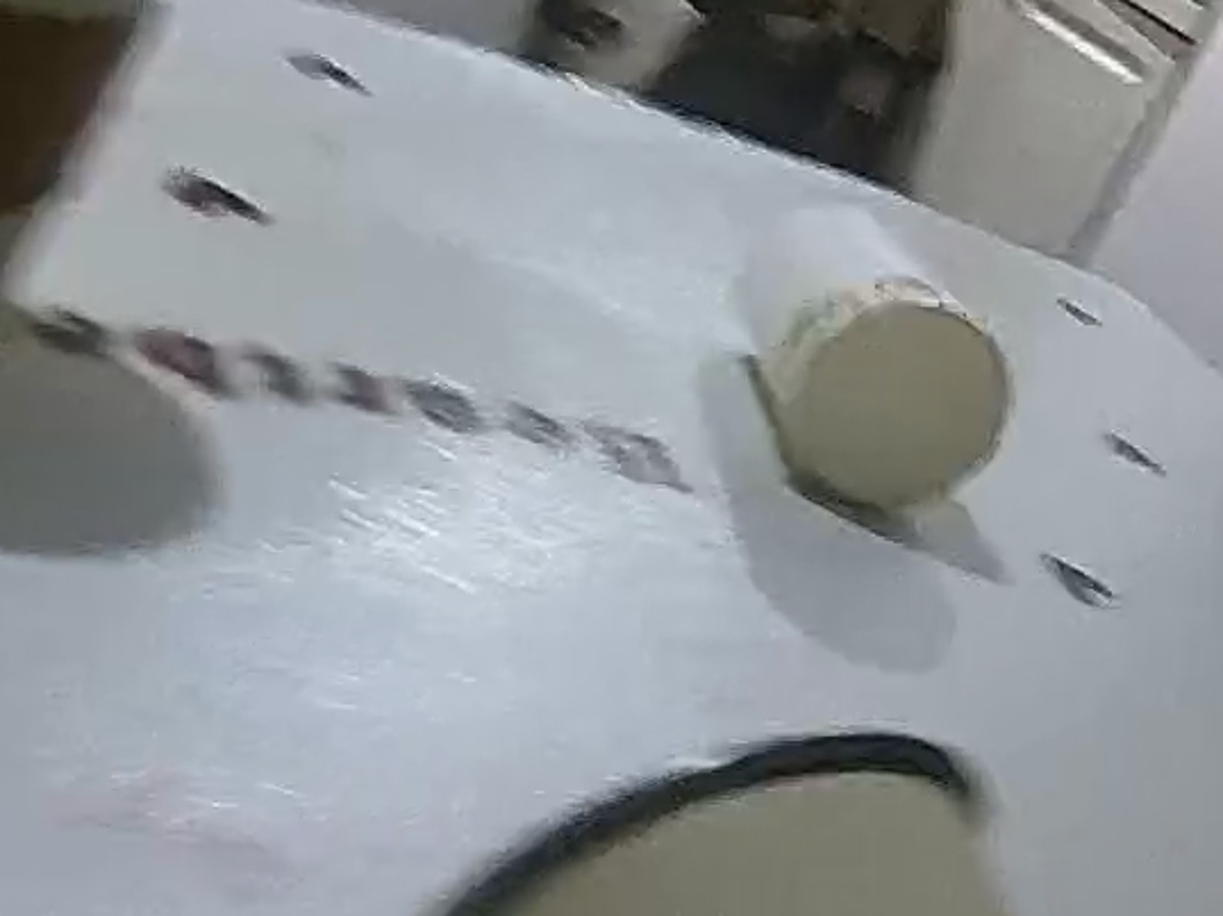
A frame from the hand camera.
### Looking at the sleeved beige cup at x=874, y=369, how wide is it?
about 0.06 m

